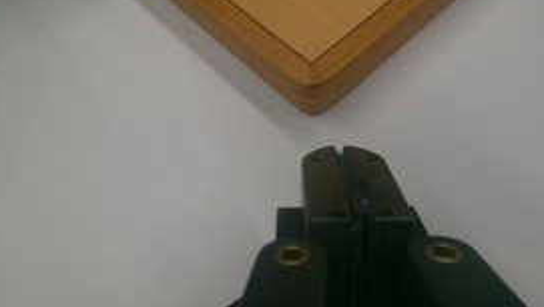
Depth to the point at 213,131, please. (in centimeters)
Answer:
Close to 17.1 cm.
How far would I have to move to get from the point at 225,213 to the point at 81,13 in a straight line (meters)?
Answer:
Close to 0.121 m.
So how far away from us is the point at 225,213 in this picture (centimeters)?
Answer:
It's roughly 15.6 cm from the lens.
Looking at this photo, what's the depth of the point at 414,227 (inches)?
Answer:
3.0 in or so.
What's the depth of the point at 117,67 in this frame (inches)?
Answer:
Maybe 7.4 in.
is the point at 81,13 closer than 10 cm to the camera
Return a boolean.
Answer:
false
